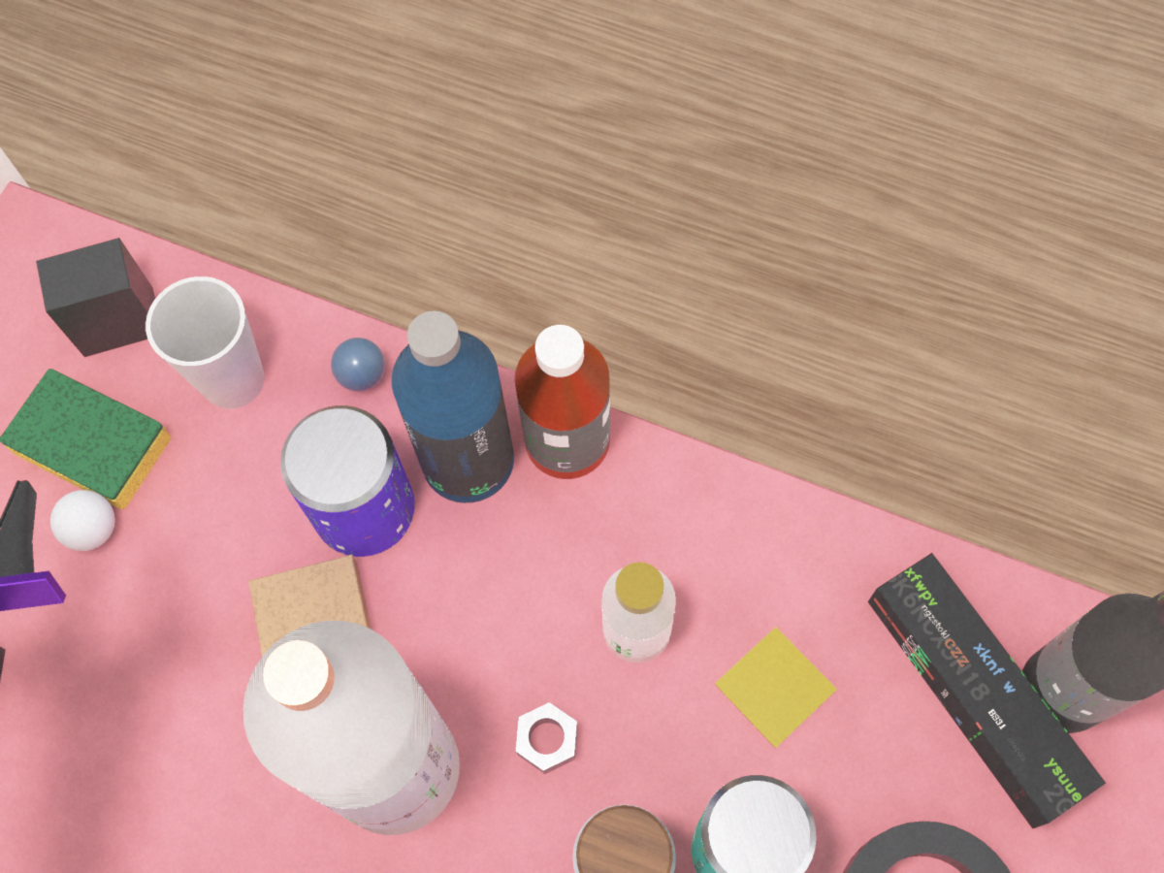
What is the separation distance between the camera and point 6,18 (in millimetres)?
2203

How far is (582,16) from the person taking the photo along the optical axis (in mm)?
2181

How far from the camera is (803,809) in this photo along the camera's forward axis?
2.630 ft

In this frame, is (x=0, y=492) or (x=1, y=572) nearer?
(x=1, y=572)

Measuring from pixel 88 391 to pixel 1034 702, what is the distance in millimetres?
692

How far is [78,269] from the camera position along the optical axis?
0.989 meters

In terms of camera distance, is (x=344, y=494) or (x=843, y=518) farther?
(x=843, y=518)

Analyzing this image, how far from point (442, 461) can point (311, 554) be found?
138mm

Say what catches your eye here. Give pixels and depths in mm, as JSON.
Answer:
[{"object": "bottle", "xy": [453, 409], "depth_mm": 857}, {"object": "ball", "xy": [357, 364], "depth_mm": 1003}]

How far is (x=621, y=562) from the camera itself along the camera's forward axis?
98.4 centimetres

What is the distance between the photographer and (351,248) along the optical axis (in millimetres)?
2039

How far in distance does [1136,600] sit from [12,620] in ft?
2.431

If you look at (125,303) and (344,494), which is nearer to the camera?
(344,494)

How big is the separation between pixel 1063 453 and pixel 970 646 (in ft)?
3.500

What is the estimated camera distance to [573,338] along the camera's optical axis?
0.872m

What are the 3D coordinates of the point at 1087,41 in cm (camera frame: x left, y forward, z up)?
(-77.9, 214.4, 60.9)

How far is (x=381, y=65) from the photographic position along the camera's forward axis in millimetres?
2155

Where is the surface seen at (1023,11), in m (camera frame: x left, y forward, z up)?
(-0.688, 2.167, 0.662)
